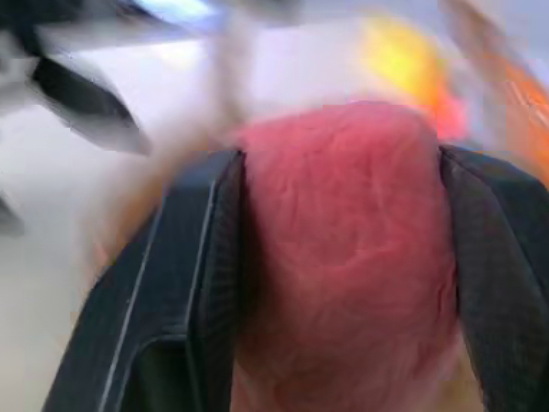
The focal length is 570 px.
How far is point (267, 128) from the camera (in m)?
0.096
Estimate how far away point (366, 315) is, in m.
0.080
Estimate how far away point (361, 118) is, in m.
0.093
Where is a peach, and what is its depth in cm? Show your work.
Location: (343, 256)
Opposite edges: (247, 280), (456, 289)
Apparent size = √((456 - 247)² + (289 - 280)²) = 209 px
True size ≈ 3.1 cm
Depth = focal length · true size / apparent size = 570 · 3.1 / 209 = 8.5 cm
